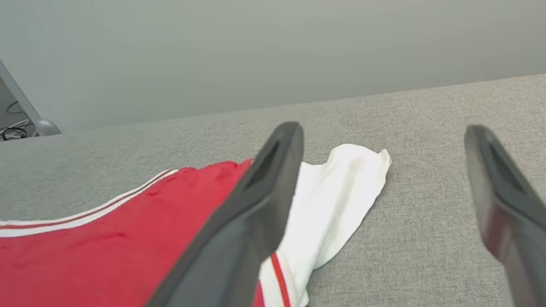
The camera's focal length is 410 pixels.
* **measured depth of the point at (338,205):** 0.282 meters.
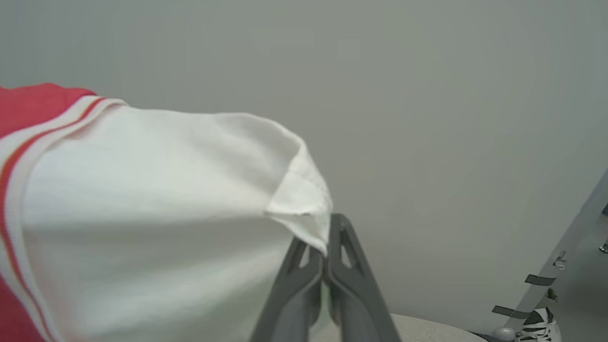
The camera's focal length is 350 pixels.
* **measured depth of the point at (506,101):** 0.474 meters.
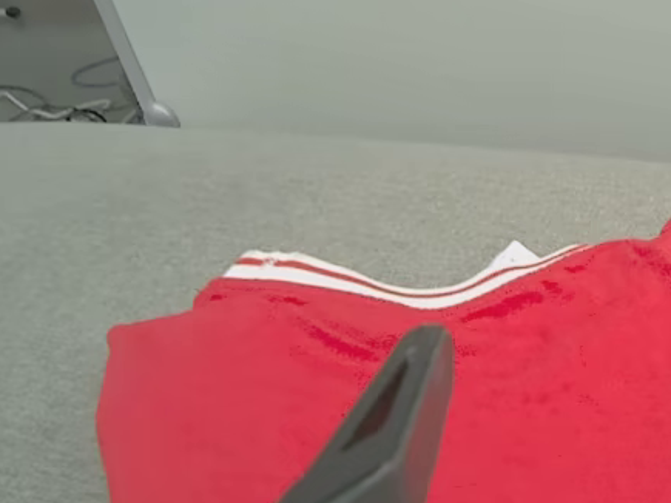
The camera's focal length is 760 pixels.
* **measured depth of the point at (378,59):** 0.756 meters.
